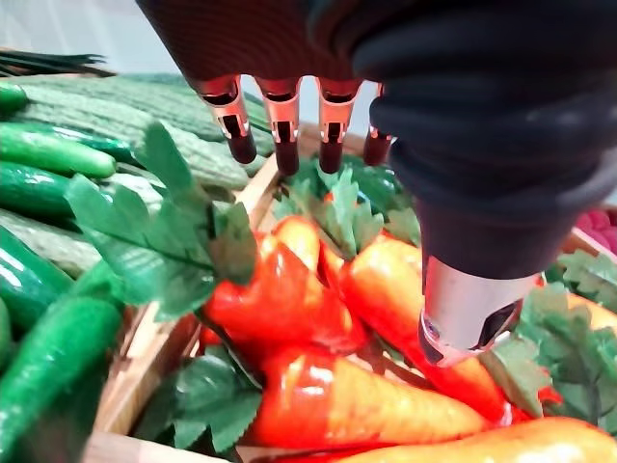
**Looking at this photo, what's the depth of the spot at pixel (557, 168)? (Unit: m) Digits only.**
0.049

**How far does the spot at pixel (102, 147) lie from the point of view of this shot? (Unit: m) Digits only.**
0.214

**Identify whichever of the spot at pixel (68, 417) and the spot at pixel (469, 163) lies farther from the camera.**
spot at pixel (68, 417)

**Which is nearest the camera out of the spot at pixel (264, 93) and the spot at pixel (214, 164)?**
spot at pixel (264, 93)

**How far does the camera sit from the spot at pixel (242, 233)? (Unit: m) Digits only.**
0.107

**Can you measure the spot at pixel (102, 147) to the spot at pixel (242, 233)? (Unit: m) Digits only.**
0.180

